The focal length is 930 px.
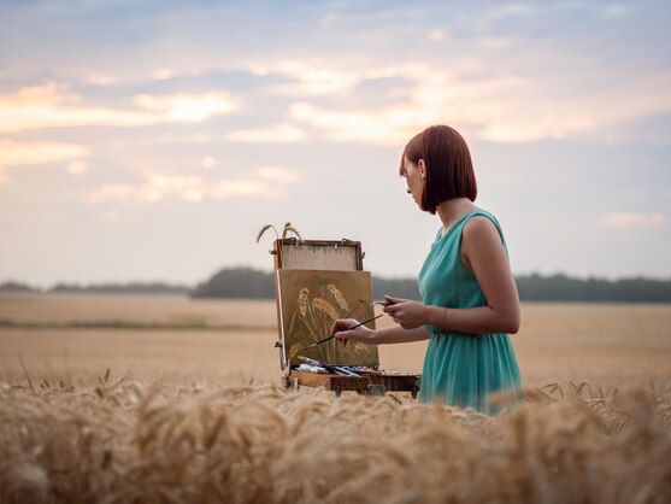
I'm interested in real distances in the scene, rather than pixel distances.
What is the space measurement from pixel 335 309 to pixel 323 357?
35 centimetres

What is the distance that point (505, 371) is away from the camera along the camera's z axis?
4.75m

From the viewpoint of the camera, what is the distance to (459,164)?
4.64 metres

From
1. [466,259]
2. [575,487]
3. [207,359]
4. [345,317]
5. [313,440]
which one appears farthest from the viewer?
[207,359]

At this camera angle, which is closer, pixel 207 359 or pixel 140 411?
pixel 140 411

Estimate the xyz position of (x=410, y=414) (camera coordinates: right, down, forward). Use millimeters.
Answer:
(282, 611, 3509)

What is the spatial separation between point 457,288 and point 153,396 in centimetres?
217

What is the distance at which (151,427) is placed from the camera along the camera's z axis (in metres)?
2.72

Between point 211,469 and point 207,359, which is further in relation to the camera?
point 207,359

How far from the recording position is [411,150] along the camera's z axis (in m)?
4.73

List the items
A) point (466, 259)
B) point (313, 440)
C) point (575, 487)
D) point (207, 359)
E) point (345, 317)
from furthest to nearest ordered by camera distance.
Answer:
point (207, 359), point (345, 317), point (466, 259), point (313, 440), point (575, 487)

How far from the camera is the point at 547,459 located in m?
2.44

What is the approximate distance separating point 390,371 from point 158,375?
23.0ft

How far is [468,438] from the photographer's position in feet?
8.87

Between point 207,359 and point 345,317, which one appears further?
point 207,359

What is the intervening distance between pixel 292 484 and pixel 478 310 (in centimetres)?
203

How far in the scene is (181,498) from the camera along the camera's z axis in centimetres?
268

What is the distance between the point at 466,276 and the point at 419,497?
8.06ft

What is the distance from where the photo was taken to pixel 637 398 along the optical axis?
269 cm

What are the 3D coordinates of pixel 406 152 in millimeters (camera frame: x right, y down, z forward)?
(365, -511, 4784)

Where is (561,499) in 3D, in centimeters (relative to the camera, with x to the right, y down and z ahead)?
(56, 61, 231)

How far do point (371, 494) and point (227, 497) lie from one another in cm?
48

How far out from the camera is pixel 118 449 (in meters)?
2.81
